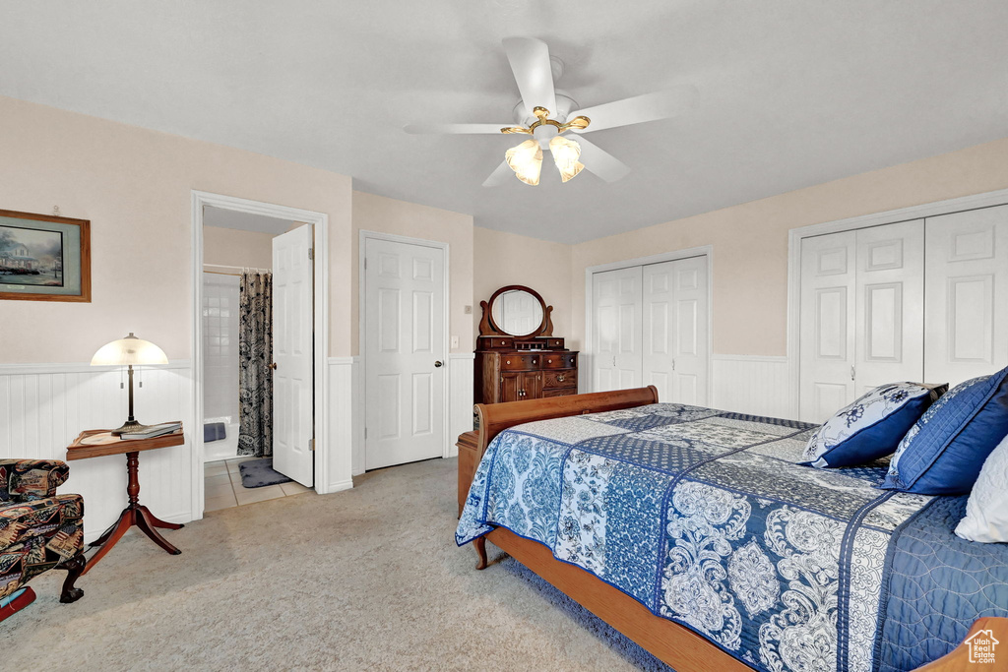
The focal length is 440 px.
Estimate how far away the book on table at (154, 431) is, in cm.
239.3
